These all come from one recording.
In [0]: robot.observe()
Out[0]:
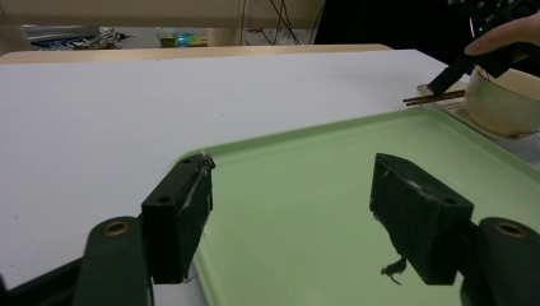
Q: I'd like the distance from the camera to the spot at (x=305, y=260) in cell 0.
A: Looks like 7.6 inches.
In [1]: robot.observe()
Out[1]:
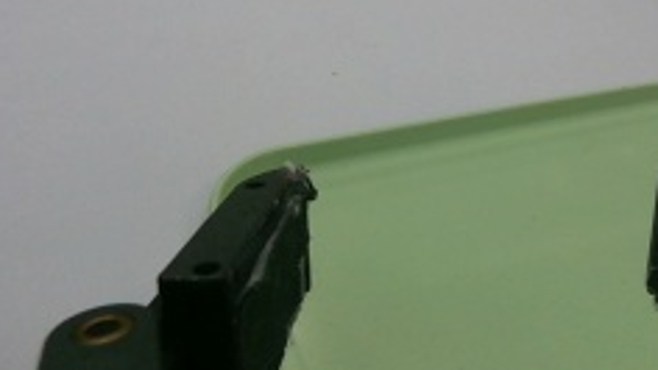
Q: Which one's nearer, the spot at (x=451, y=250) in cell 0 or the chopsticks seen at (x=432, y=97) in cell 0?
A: Looks like the spot at (x=451, y=250) in cell 0.
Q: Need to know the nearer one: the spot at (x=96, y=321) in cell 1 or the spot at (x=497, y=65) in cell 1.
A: The spot at (x=96, y=321) in cell 1 is nearer the lens.
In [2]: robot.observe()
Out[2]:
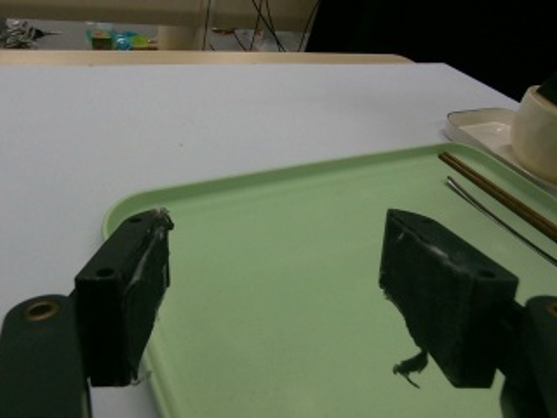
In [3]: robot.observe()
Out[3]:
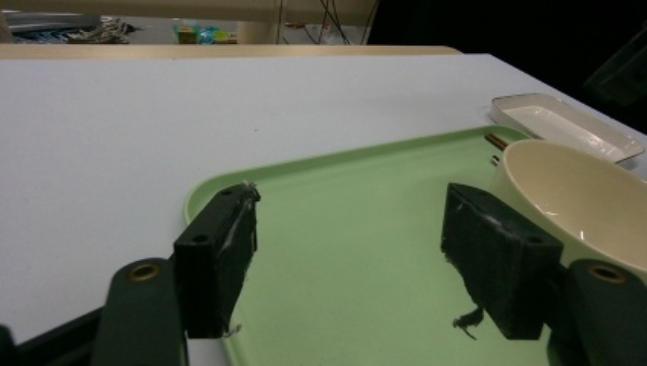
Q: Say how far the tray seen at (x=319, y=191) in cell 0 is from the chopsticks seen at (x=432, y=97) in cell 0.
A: It's about 10.7 inches.
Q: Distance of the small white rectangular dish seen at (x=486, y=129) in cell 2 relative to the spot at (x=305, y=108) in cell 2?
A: It comes to 9.2 inches.
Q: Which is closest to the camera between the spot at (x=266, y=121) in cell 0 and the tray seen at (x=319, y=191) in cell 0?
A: The tray seen at (x=319, y=191) in cell 0 sits closer.
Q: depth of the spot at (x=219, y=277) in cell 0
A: Approximately 6.9 inches.
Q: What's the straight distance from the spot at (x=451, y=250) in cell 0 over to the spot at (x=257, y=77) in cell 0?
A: I get 14.8 inches.
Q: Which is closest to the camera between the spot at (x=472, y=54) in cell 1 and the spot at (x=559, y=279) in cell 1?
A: The spot at (x=559, y=279) in cell 1, I think.
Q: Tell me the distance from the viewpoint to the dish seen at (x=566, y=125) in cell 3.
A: That's 18.3 inches.
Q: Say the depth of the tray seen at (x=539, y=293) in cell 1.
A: Roughly 8.6 inches from the viewpoint.
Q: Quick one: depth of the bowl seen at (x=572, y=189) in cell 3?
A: Looks like 10.3 inches.
